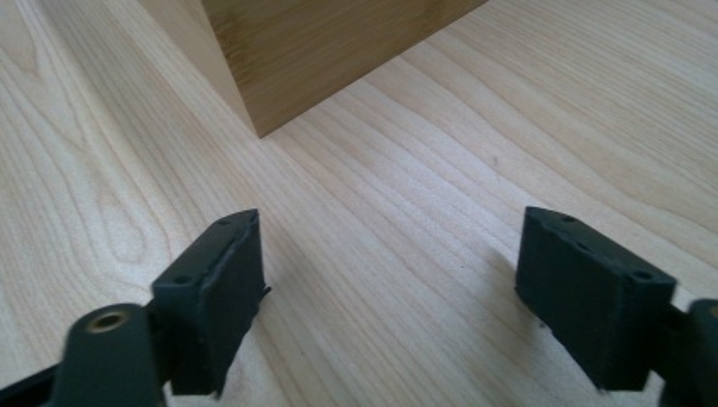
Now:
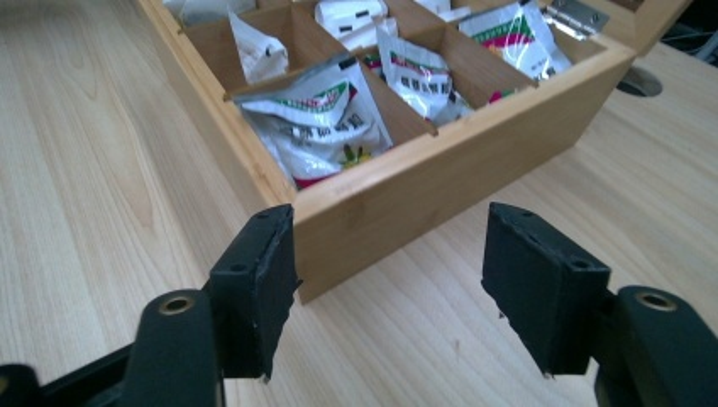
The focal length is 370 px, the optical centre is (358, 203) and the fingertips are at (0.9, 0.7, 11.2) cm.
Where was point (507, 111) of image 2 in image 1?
out of view
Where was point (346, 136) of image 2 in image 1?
out of view
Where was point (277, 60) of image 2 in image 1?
out of view
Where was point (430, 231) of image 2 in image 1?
[437, 32]
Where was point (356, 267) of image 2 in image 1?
[333, 86]
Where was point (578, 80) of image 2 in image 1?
out of view
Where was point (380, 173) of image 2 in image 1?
out of view
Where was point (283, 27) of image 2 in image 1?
out of view
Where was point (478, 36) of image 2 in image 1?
out of view
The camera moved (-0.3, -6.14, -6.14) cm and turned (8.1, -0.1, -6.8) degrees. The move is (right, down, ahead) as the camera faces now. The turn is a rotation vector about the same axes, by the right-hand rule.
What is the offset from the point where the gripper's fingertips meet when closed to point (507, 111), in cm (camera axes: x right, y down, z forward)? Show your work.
Match in image 1: out of view, so can't triangulate
Estimated depth ≈ 17.7 cm
Right of the camera = (x − centre x) × depth / focal length = (507 − 358) × 17.7 / 370 = 7.1 cm
Down from the camera = (y − centre y) × depth / focal length = (111 − 203) × 17.7 / 370 = -4.4 cm
Offset = (right, down, depth) − fingertips = (7.1, -4.4, 17.7) − (0.9, 0.7, 11.2) = (6.2, -5.1, 6.5) cm
Is that point where the fingertips would close? no
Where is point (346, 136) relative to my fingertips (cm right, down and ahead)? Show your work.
Match in image 1: out of view, so can't triangulate
Estimated depth ≈ 17.6 cm
Right of the camera = (x − centre x) × depth / focal length = (346 − 358) × 17.6 / 370 = -0.6 cm
Down from the camera = (y − centre y) × depth / focal length = (136 − 203) × 17.6 / 370 = -3.2 cm
Offset = (right, down, depth) − fingertips = (-0.6, -3.2, 17.6) − (0.9, 0.7, 11.2) = (-1.5, -3.9, 6.4) cm
Is that point where the fingertips would close? no
